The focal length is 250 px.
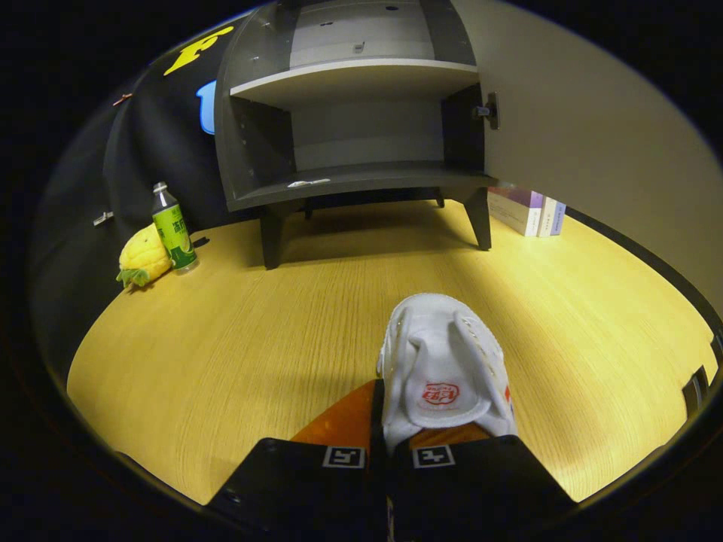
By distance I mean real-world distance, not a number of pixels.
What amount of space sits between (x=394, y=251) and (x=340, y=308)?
0.16 meters

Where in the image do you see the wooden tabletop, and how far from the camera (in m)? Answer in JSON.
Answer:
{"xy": [242, 339], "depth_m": 0.239}

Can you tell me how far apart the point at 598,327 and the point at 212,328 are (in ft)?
1.50

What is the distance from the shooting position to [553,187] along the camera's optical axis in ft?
0.51

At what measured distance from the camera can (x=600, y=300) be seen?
20.6cm

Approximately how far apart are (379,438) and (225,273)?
1.301ft

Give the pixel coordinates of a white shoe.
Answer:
(445, 365)

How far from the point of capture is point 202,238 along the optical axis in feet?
1.81

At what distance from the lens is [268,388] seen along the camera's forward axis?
181 mm

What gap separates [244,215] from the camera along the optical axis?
0.65 meters

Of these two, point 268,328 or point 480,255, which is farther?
point 480,255

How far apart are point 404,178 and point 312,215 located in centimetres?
36.4

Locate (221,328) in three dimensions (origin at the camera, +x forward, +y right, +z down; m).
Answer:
(0.257, -0.173, 0.076)

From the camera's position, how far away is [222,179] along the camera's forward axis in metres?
0.29

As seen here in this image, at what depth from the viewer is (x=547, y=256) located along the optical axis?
31.7 cm

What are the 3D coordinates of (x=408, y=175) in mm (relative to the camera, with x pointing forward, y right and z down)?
(304, 59, -147)

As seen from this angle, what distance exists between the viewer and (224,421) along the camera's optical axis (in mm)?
148

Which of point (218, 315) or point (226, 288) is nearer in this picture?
point (218, 315)

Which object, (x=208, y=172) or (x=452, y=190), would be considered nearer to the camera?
(x=452, y=190)
